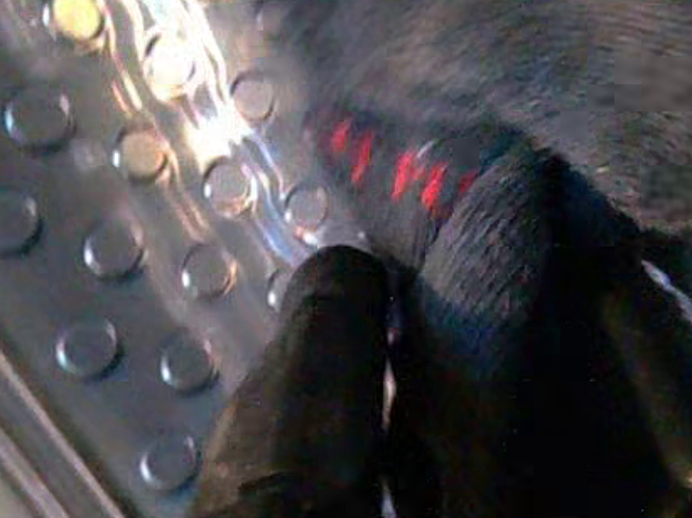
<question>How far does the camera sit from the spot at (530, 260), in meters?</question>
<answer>0.065 meters</answer>
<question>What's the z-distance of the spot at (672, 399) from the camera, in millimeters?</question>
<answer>58 millimeters</answer>
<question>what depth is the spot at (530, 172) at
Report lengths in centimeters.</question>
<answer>6.5 centimeters</answer>
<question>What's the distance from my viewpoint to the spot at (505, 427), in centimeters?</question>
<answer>6.9 centimeters</answer>
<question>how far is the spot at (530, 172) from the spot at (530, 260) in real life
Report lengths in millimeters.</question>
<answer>8 millimeters</answer>
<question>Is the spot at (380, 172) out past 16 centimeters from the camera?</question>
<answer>No</answer>
